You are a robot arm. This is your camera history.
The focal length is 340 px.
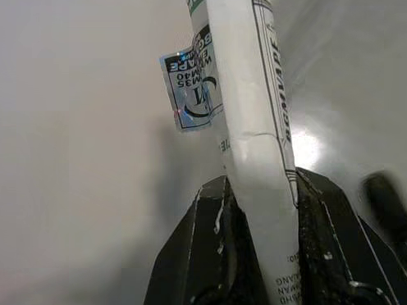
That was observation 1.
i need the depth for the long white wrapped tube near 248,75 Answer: 6.6 cm.
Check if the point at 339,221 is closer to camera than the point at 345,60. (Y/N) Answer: Y.
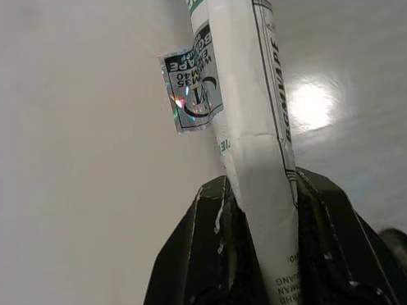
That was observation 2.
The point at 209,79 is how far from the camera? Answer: 7.2 cm.
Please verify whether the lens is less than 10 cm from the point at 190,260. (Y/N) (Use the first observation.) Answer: Y.
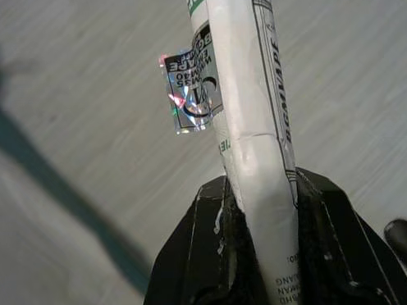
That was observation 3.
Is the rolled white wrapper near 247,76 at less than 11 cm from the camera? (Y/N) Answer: Y.
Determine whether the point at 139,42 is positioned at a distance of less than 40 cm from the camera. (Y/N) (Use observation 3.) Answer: N.
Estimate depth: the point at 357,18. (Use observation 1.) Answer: 86.1 cm.
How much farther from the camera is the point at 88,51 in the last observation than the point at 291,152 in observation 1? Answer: 83.2 cm.
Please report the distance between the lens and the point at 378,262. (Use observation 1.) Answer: 5.9 cm.
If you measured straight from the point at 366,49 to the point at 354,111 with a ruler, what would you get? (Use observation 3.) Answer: 14.7 cm.
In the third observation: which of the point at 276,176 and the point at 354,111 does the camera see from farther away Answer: The point at 354,111.
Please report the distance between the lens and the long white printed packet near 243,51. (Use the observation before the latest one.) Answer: 6.6 cm.
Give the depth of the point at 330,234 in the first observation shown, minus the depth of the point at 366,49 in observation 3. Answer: -64.2 cm.
